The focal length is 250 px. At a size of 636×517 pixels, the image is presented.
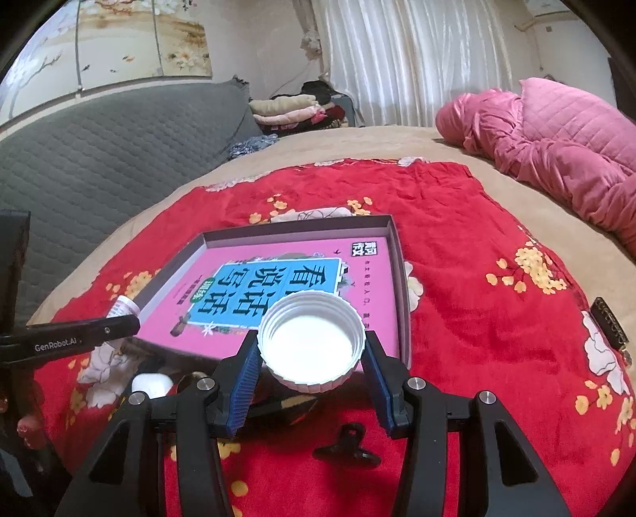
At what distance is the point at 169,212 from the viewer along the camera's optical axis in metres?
0.58

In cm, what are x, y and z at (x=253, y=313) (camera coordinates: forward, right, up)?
(23.7, -6.0, -4.1)

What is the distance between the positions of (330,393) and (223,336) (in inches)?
4.62

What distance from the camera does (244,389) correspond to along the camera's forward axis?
0.08 metres

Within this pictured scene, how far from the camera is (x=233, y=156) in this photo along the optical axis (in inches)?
50.05

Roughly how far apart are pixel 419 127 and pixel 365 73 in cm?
134.6

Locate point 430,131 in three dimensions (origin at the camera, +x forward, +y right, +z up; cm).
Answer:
(113.7, 67.4, 81.9)

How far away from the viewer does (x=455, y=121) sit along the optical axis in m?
0.69

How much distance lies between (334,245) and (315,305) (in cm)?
20.2

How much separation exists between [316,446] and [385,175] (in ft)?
1.75

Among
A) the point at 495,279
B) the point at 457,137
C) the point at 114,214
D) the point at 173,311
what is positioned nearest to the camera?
the point at 495,279

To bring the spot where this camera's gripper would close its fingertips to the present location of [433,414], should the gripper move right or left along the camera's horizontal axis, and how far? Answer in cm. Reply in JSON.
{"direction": "right", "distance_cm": 3.4}

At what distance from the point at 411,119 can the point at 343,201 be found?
98.04 inches

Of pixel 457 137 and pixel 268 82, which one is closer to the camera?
pixel 457 137

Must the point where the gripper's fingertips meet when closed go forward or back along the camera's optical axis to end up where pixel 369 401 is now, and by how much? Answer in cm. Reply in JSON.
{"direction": "forward", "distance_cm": 2.2}

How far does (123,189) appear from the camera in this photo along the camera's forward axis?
65.8cm

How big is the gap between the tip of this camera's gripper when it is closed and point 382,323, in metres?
0.09

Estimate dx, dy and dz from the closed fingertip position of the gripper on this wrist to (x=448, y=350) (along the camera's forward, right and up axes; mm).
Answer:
(40, 107, -26)

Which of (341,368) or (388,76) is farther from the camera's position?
(388,76)

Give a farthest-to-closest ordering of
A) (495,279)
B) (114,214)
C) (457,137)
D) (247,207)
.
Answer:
(457,137) > (114,214) > (247,207) > (495,279)

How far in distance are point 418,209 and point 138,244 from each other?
57.7 centimetres

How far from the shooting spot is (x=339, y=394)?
15.7cm

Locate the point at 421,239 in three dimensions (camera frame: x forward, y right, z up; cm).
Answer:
(30.0, 14.1, 4.3)

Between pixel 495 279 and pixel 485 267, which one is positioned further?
pixel 485 267

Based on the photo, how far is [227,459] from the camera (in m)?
0.13

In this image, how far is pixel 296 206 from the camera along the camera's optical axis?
17.10 inches

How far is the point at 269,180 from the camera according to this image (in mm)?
584
